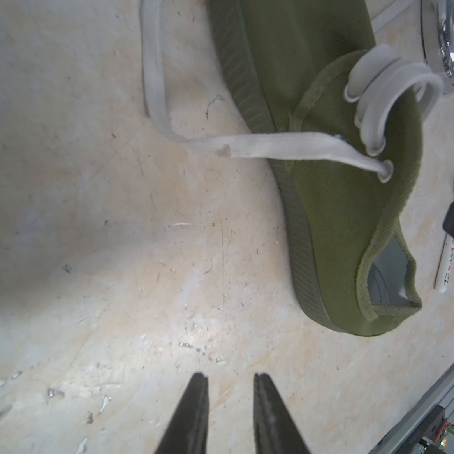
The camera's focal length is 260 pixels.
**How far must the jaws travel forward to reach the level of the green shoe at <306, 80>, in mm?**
82 millimeters

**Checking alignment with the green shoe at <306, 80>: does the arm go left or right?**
right

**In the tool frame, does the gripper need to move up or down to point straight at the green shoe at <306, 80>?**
up

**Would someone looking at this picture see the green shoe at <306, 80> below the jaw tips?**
no

